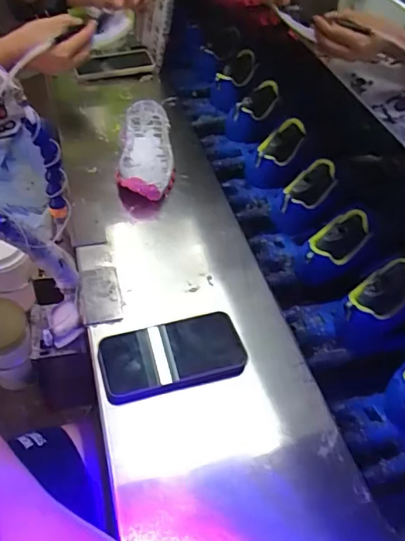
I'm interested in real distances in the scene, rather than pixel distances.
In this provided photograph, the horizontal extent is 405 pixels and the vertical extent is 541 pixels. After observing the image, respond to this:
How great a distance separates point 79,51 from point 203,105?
0.362 meters

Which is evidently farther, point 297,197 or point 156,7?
point 156,7

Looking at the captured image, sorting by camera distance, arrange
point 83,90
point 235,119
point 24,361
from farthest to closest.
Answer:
point 83,90 > point 235,119 > point 24,361

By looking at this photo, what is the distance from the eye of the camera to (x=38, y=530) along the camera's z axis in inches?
9.94

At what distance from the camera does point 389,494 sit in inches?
20.41

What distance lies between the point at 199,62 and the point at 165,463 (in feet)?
3.116

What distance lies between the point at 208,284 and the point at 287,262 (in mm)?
148

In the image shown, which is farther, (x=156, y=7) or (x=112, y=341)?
(x=156, y=7)

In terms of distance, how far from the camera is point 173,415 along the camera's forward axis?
2.021 feet

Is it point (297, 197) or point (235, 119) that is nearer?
point (297, 197)

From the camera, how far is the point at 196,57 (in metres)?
1.178

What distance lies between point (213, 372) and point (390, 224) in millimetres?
378

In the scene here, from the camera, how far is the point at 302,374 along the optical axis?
1.810ft

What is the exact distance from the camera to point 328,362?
62.0 cm

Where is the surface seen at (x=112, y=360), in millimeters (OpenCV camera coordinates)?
(-103, 101, 526)

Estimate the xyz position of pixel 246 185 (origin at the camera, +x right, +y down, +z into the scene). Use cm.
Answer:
(7.6, -15.1, 84.7)

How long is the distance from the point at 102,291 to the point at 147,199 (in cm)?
19.4

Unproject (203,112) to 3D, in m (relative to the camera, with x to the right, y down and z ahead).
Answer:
(0.001, -0.338, 1.015)

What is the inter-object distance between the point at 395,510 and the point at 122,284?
398mm

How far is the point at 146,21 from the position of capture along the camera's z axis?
1068 millimetres

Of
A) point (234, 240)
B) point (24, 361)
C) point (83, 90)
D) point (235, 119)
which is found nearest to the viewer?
point (24, 361)

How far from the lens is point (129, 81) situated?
1023 mm

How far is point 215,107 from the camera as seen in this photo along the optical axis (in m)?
1.026
